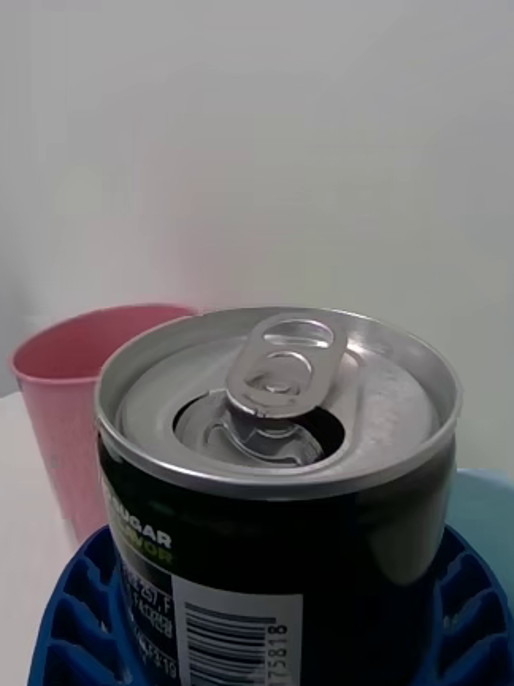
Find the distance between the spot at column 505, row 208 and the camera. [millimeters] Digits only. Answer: 317
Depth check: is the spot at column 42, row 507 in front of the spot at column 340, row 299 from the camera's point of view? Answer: no
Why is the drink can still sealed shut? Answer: It isn't sealed; the can has already been opened.
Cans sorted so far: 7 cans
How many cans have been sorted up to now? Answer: So far, 7 cans have been sorted.
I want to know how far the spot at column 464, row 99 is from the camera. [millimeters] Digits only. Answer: 313
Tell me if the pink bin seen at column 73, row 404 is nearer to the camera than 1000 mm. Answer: yes
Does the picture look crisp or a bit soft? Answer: A bit soft and grainy
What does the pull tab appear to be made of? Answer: Shiny metal, likely aluminum
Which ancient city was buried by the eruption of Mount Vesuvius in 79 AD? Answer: Pompeii was buried by that eruption, along with nearby towns such as Herculaneum.
